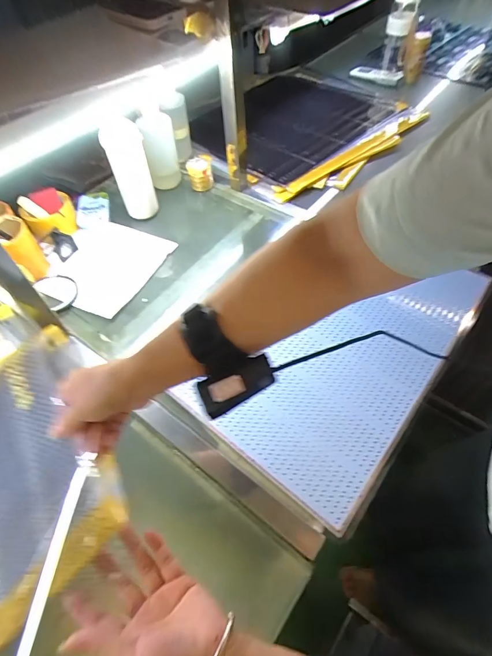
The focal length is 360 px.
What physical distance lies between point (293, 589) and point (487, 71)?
64.84 inches

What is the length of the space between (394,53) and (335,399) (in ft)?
4.160

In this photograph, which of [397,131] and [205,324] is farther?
[397,131]

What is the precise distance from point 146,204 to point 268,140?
0.392 meters

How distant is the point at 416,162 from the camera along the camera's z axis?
233 millimetres

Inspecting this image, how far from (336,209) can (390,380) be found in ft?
1.089

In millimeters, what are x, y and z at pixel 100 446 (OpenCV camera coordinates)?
(-142, 116, 353)

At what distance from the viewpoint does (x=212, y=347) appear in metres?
0.315

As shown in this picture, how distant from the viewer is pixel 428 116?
101.8 centimetres

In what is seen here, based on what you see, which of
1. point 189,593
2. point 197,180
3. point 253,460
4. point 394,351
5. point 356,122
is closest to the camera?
point 189,593

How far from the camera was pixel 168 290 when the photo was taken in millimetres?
655

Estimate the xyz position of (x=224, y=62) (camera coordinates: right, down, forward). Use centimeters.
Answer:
(-3.7, -45.3, 61.3)

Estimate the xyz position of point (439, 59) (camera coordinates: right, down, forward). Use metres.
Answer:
(0.696, -0.965, 1.293)

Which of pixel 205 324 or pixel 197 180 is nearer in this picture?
pixel 205 324

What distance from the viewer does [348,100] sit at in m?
1.089

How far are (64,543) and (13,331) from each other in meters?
0.400

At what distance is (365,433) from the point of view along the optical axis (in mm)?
489

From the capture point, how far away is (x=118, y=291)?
0.698 metres

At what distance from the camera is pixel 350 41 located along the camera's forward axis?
148.5 centimetres

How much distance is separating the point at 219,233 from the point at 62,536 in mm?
575

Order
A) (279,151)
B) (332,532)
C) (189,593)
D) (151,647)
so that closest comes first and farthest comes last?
(151,647) → (189,593) → (332,532) → (279,151)

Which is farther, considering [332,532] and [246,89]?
[246,89]

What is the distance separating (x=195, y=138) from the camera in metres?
0.884
